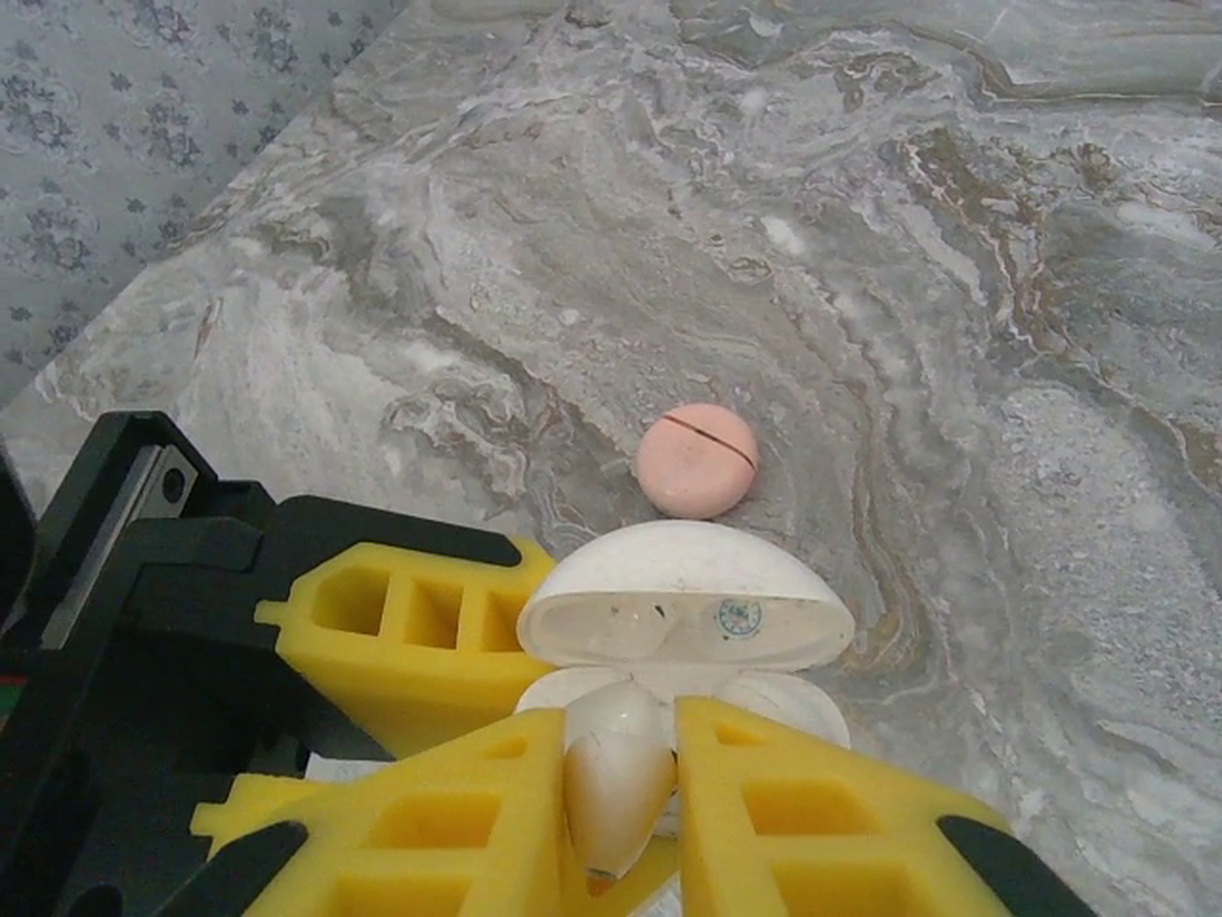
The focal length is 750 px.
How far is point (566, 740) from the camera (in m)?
0.085
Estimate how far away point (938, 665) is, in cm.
25.2
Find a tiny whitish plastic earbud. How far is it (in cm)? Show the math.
Location: (621, 774)
Edges: (619, 682), (619, 877)
Apparent size = 877 − 682 = 195 px
Real size ≈ 2.2 cm
Depth = focal length × real size / apparent size = 750 × 2.2 / 195 = 8.5 cm
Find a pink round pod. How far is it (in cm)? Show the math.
Location: (697, 457)
Edges: (636, 461), (757, 461)
Apparent size = 757 − 636 = 121 px
Real size ≈ 4.9 cm
Depth = focal length × real size / apparent size = 750 × 4.9 / 121 = 30.4 cm
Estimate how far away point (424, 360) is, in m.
0.404
